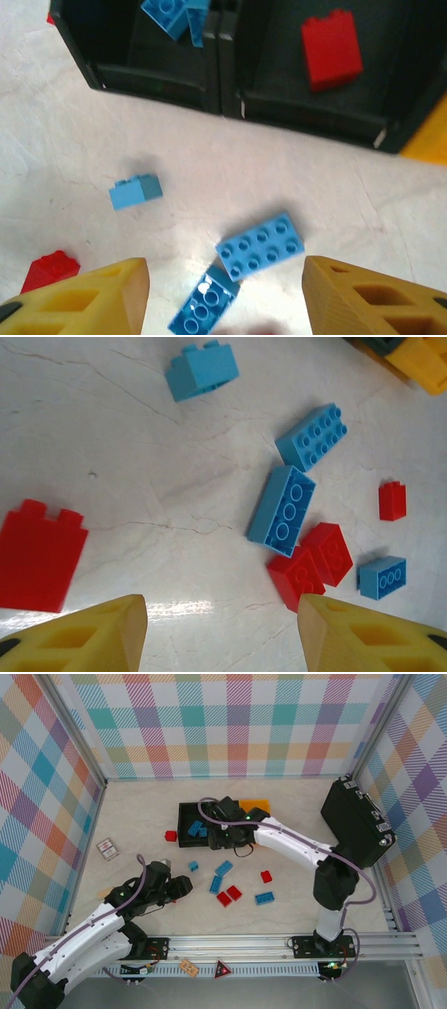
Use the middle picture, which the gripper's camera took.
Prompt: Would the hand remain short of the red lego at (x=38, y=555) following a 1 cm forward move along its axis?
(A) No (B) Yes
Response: (B) Yes

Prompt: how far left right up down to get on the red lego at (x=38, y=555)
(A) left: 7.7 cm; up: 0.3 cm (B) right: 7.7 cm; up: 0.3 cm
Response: (A) left: 7.7 cm; up: 0.3 cm

